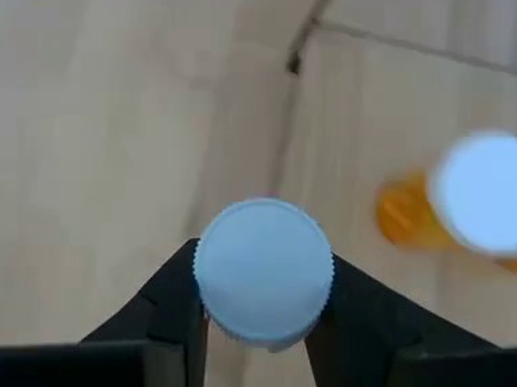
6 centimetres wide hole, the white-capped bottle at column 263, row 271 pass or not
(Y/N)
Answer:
Y
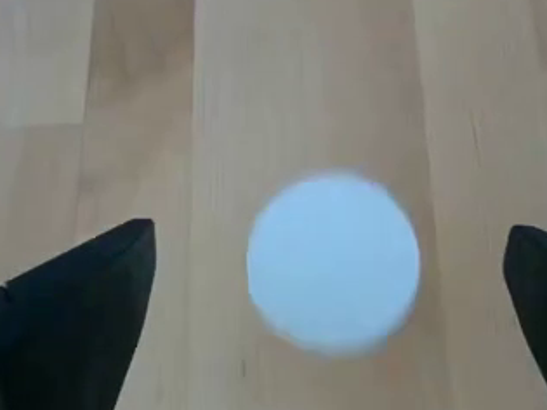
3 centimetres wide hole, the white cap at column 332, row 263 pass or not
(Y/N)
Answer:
N
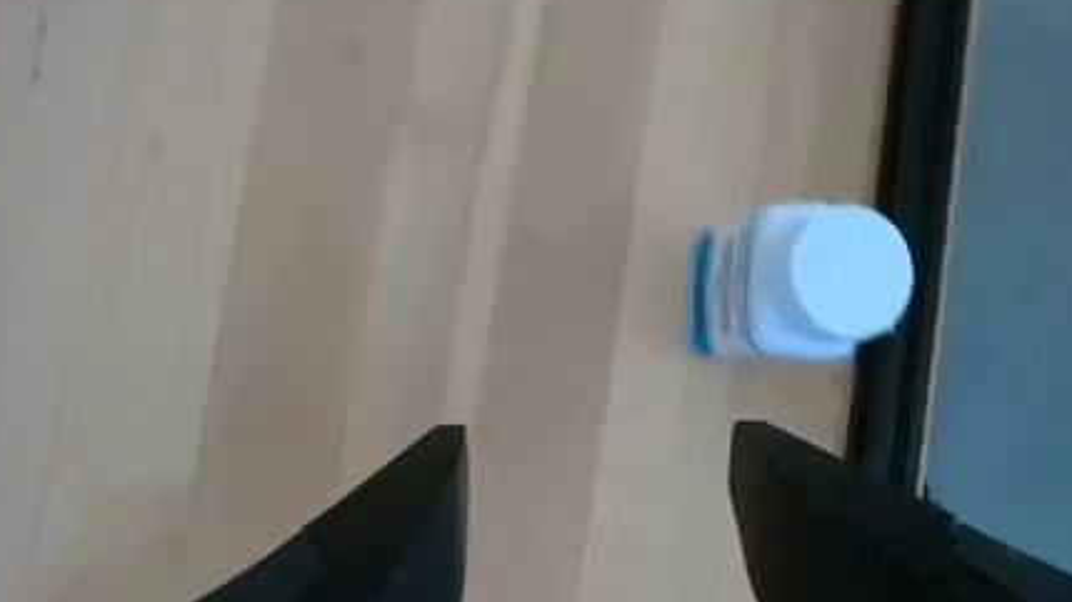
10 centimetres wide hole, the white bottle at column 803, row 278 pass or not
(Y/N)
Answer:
Y
